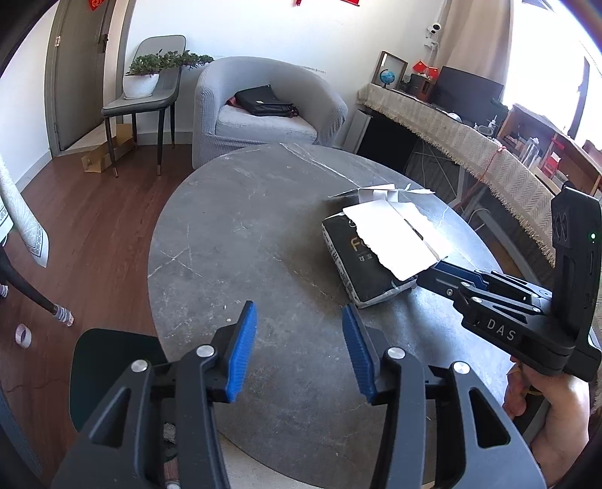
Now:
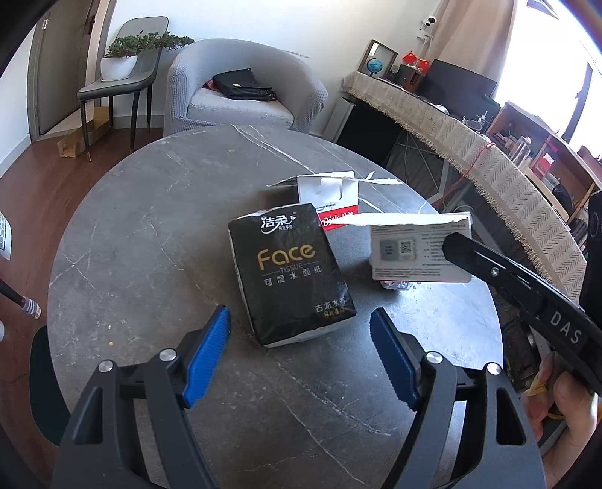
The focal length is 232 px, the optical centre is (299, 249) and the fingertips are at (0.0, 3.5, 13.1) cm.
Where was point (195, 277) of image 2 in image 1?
[292, 265]
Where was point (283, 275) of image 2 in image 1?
[370, 254]
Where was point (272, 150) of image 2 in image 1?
[321, 166]
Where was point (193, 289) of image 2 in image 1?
[292, 274]
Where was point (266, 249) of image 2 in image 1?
[356, 237]
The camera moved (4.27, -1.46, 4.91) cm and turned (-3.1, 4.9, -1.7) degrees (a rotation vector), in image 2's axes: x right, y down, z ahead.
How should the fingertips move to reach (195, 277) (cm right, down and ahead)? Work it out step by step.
In image 1: (292, 265)
Lens distortion: too large to triangulate
Depth by eye ~ 13.2 cm
Right of the camera ~ -6.4 cm
Down from the camera ~ 1.7 cm
From the fingertips = (right, down, depth) - fingertips = (-6.4, 1.7, 13.2) - (0.0, 3.5, 13.1) = (-6.4, -1.8, 0.1) cm
Would the fingertips close on that exact spot? no
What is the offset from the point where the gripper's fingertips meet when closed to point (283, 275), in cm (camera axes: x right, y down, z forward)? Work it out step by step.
In image 1: (370, 254)
Lens distortion: small
Corrected for the turn = (370, 254) rotated by (3.1, -4.9, 1.7) degrees = (349, 243)
Parallax in x = 349 - 283 = 66 px
Pixels from centre = 349 - 299 = 50 px
Depth = (focal length * move right - pixels from centre * move ahead) / parallax = (232 * 4.27 - 50 * 4.91) / 66 = (990.64 - 245.5) / 66 = 745.14 / 66 = 11.3 cm
Right of the camera = (x - centre x) * depth / focal length = (283 - 299) * 11.3 / 232 = -0.8 cm
Down from the camera = (y - centre y) * depth / focal length = (275 - 249) * 11.3 / 232 = 1.3 cm
From the fingertips = (right, down, depth) - fingertips = (-0.8, 1.3, 11.3) - (0.0, 3.5, 13.1) = (-0.8, -2.2, -1.8) cm
Would the fingertips close on that exact spot? no
